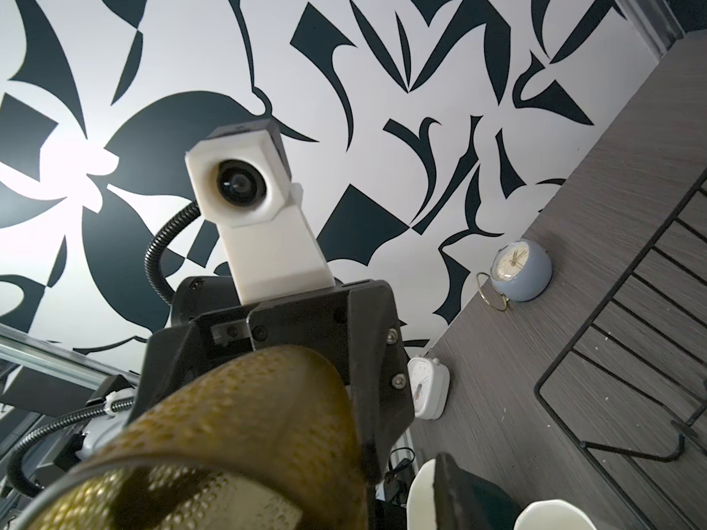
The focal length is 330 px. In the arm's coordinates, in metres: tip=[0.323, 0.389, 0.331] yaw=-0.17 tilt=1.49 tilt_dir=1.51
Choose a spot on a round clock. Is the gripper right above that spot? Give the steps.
Round clock: at (520, 272)
Where the gripper would land: (389, 468)
Gap right in the picture ≈ -0.021 m (measured in the arm's xy plane; from this camera angle, the point appears right of the landing spot)
Gap up in the picture ≈ 0.348 m
Picture right, in the arm's axes = (cos(yaw), sin(yaw)) = (cos(-0.17), sin(-0.17)) = (0.986, -0.169)
Picture up, in the arm's axes = (-sin(yaw), cos(yaw)) = (0.169, 0.986)
Move = gap right × picture right + gap up × picture up = -0.021 × (0.986, -0.169) + 0.348 × (0.169, 0.986) = (0.038, 0.347) m
Target = tip + move = (0.323, 0.389) + (0.038, 0.347) = (0.361, 0.736) m
Length of the move = √(0.038² + 0.347²) = 0.349 m
Lined up (within 0.02 m)? 0.349 ≥ 0.02, so no
